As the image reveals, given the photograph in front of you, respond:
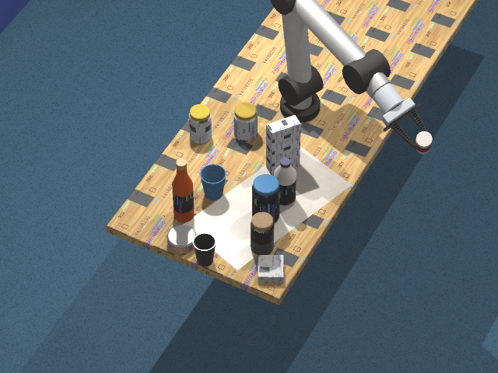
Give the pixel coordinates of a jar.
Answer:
[266,196]

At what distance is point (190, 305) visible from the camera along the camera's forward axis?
5.58m

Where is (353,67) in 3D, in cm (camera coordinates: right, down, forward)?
(29.6, -33.8, 468.8)

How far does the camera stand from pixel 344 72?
4739 mm

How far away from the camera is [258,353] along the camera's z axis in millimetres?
5453

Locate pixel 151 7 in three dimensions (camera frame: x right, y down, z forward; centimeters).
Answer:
(-38.7, -71.0, 655.4)

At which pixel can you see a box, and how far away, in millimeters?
[271,269], 4692 millimeters

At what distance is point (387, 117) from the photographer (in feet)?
15.34

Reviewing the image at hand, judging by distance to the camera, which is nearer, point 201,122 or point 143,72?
point 201,122

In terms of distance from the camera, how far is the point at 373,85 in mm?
4695

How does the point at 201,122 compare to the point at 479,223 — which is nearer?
the point at 201,122

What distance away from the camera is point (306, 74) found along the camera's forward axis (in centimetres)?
499.7

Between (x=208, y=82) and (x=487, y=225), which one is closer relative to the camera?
(x=487, y=225)

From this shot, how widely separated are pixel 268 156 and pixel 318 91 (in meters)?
0.29

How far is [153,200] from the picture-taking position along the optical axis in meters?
4.90

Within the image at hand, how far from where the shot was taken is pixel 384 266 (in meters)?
5.69

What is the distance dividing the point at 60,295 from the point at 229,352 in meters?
0.62

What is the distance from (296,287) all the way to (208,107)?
0.81 m

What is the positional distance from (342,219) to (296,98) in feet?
3.01
